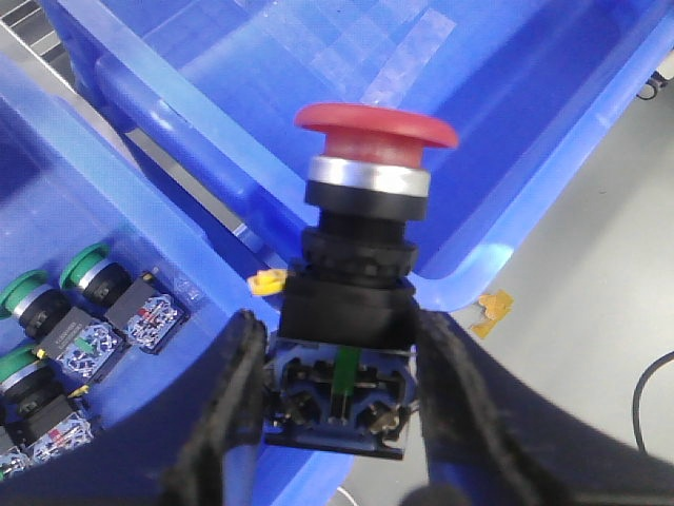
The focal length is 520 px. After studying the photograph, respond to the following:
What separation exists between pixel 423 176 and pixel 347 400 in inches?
2.00

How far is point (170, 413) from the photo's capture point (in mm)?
75

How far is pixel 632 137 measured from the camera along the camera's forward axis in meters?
1.321

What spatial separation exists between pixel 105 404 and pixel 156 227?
17.9cm

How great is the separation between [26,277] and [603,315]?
113.7cm

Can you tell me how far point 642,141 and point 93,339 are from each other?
1.387m

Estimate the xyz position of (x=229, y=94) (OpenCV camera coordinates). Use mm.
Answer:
(-89, -110, 422)

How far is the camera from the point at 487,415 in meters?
0.078

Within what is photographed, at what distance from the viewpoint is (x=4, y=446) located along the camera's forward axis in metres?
0.295

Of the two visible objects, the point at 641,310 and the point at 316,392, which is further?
the point at 641,310

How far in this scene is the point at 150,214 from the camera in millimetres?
217

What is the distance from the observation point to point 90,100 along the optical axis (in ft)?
1.275

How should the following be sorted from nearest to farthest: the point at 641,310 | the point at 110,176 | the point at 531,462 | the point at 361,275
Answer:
the point at 531,462 < the point at 361,275 < the point at 110,176 < the point at 641,310

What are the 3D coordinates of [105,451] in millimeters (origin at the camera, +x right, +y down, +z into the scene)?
(-29, 27, 64)

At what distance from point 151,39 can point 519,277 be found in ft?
3.192

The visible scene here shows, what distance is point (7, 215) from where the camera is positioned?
36.4 cm

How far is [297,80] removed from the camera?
0.440 m

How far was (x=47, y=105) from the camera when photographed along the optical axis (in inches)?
8.92

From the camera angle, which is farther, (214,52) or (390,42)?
(390,42)

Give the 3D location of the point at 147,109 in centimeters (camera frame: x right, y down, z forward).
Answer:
(-9.4, -6.0, 25.8)

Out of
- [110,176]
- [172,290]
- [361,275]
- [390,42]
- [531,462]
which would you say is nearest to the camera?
[531,462]

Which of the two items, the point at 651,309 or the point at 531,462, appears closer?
the point at 531,462

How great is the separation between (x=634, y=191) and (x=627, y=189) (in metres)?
0.018
